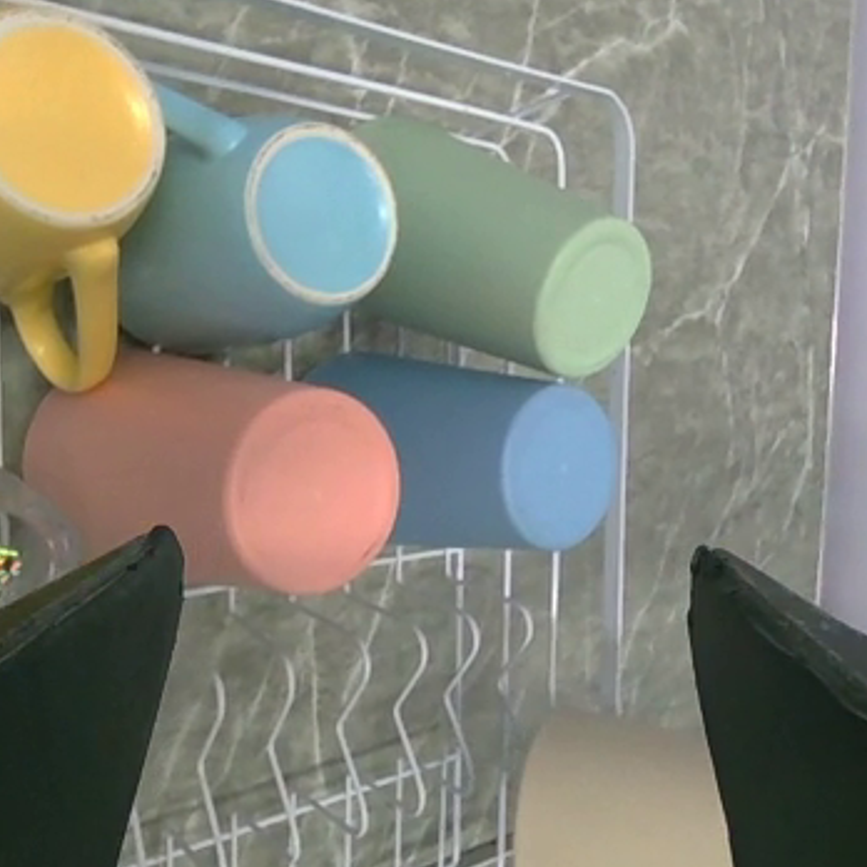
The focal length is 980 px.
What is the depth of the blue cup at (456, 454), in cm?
36.5
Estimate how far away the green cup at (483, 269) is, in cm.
36.1
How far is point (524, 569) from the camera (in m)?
0.571
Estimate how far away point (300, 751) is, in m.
0.470
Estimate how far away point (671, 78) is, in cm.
63.9
